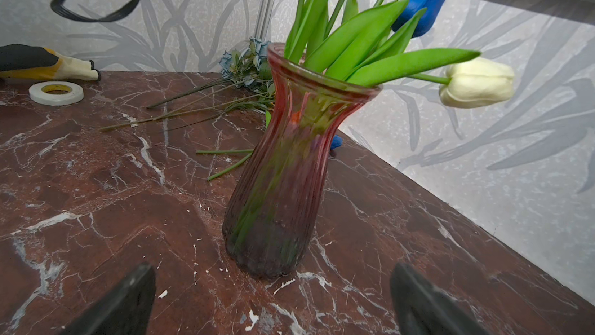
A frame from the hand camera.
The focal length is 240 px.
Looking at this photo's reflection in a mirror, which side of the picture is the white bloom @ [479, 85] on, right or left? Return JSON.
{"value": "left"}
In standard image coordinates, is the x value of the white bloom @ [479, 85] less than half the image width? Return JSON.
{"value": "no"}
